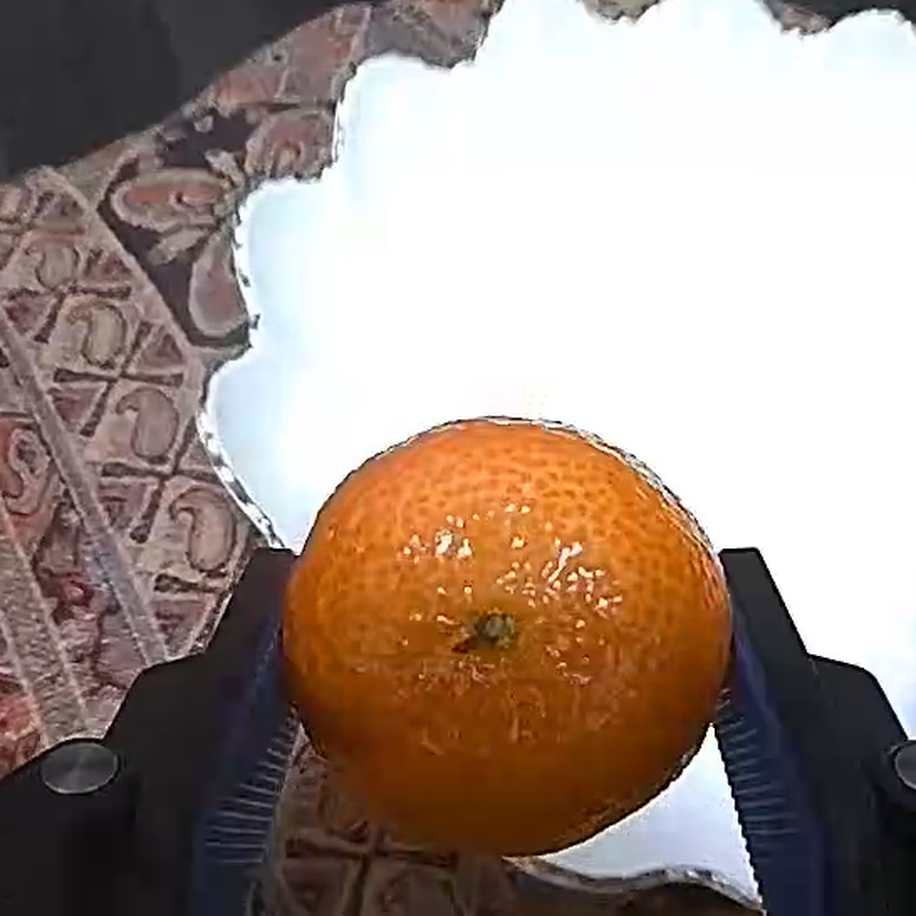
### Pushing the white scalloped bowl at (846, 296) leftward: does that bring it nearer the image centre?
yes

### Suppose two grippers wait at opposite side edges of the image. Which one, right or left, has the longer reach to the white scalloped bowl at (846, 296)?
left

